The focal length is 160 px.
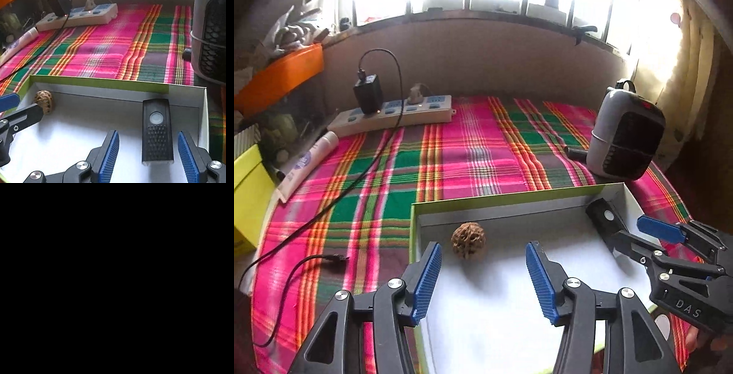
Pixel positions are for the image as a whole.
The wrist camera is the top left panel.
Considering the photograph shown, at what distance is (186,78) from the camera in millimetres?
192

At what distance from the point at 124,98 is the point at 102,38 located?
0.168m

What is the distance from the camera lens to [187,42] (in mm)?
247

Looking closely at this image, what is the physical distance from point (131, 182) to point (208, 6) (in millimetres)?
181

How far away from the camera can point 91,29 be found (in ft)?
1.146

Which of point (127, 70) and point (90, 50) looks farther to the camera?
point (90, 50)

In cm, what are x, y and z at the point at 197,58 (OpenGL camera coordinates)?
(9.4, 3.8, -16.2)

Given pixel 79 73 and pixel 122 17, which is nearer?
pixel 79 73

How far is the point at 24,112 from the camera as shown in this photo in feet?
0.445

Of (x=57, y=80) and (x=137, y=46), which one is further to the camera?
(x=137, y=46)

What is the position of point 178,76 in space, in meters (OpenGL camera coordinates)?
(0.084, 0.020, -0.199)

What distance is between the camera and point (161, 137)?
13.2 centimetres

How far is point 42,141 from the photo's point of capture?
18.6 centimetres

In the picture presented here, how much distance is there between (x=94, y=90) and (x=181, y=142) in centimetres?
12.5

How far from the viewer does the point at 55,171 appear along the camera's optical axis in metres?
0.157

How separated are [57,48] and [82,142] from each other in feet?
0.769

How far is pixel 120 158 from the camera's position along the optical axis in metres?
0.151

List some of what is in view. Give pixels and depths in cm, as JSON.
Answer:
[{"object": "walnut", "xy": [43, 100], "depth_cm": 19.5}, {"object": "box", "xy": [95, 81], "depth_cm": 18.5}]
